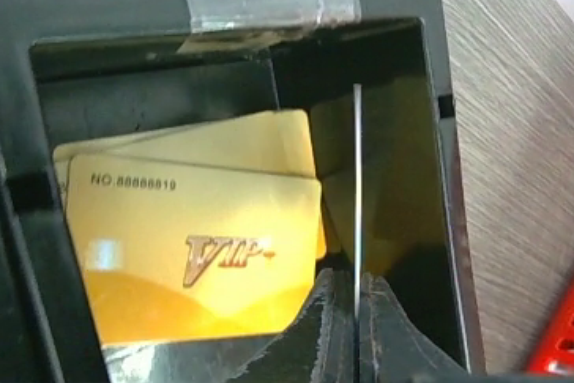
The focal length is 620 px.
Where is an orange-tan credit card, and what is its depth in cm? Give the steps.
Location: (193, 252)
Edge pixels: (193, 166), (193, 339)
Size in pixels = 339 - 166 = 173 px
Real size: about 5.4 cm
Depth = focal length * real size / size in pixels = 620 * 5.4 / 173 = 19.4 cm
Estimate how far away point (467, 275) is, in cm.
19.2
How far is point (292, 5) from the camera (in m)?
0.144
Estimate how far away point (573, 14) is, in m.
0.369
